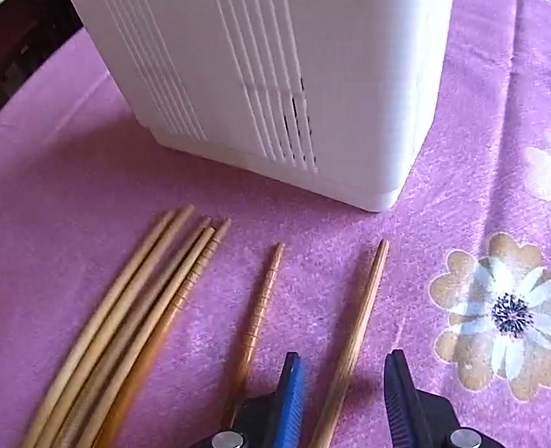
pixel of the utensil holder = 278,38
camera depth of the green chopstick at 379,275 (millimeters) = No green chopstick in this image
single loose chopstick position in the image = 342,394
